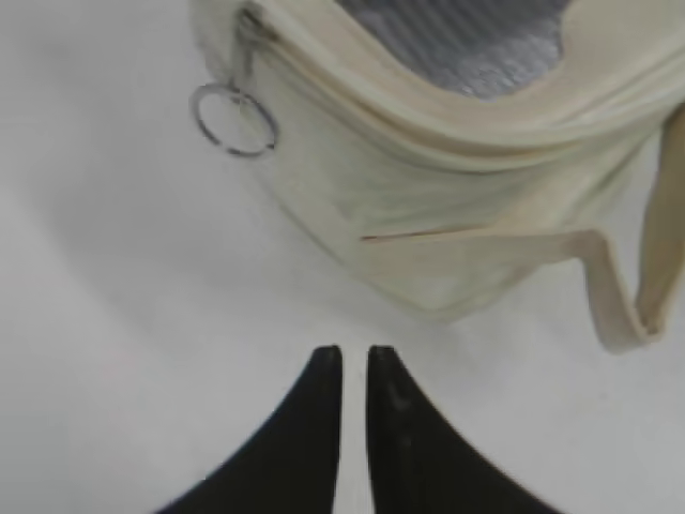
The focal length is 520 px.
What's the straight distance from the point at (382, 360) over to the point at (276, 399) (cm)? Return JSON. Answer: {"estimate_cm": 13.5}
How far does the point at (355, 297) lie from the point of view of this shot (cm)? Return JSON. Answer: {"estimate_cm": 25.1}
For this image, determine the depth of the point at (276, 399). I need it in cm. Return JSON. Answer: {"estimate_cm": 23.0}
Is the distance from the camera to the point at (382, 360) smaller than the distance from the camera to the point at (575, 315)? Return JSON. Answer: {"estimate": true}
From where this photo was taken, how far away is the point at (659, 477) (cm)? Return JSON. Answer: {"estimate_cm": 20.8}
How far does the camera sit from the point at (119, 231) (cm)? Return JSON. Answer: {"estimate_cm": 27.6}
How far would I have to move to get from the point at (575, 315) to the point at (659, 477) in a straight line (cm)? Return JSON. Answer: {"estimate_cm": 7.0}
